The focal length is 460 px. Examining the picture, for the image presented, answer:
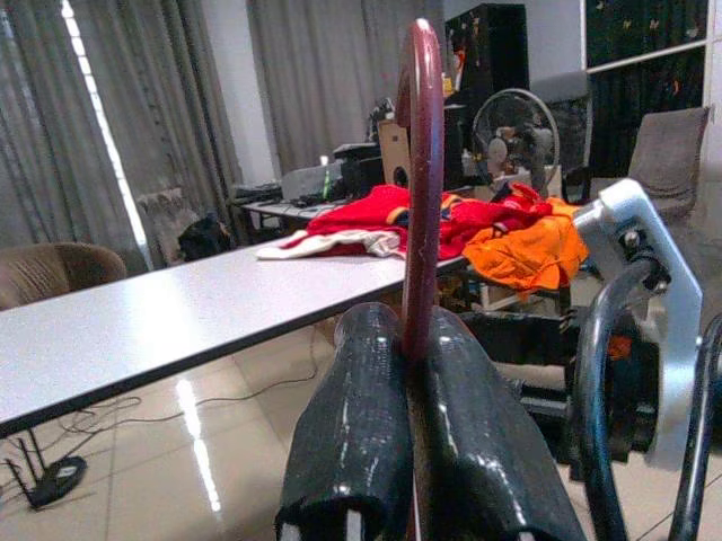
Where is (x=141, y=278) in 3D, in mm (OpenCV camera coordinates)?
(-578, 21, 1173)

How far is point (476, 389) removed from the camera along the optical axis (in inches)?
2.57

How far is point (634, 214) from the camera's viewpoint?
0.505 feet

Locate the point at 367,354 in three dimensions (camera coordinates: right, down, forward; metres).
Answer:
(0.000, 0.013, 0.073)

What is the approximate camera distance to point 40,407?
573 mm

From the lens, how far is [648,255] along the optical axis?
0.501 feet

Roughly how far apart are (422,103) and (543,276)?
102.5 cm

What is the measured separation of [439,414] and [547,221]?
1.07 meters

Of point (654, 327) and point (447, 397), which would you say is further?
point (654, 327)

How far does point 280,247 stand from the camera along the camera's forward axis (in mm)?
1233

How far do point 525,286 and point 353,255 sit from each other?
1.308 feet

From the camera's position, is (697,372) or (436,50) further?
(697,372)

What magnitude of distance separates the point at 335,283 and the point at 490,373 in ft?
2.77

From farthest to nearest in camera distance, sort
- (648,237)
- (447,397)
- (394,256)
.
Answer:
(394,256), (648,237), (447,397)

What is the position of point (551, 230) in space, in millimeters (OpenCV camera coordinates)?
(422, -92, 1029)

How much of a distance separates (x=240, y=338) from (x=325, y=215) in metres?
0.65

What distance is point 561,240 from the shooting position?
3.398ft

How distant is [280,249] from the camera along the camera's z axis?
1211 mm

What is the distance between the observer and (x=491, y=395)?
0.07 meters

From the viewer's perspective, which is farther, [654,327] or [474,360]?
[654,327]

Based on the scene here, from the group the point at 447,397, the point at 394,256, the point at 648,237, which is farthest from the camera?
the point at 394,256

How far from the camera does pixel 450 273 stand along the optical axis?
3.105 ft

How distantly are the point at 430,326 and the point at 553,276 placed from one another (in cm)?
103.2
